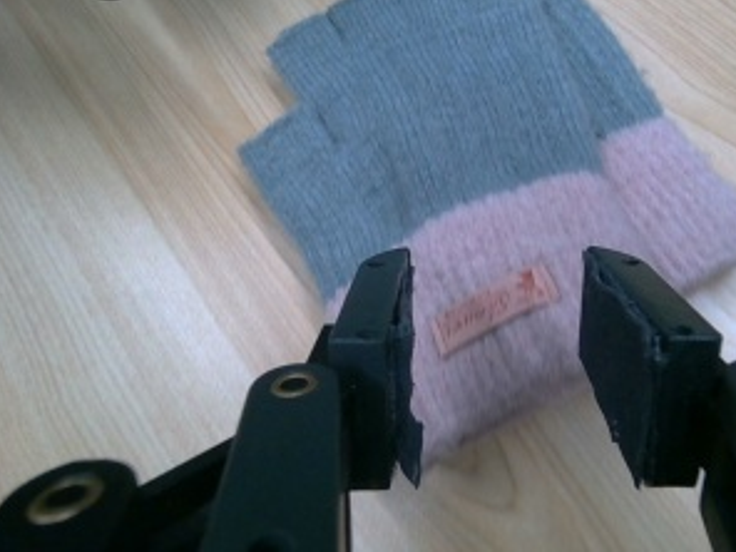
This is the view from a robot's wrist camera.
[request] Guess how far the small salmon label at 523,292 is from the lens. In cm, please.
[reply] Looks like 13.5 centimeters.
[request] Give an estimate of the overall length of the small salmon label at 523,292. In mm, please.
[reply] Somewhere around 32 millimeters.
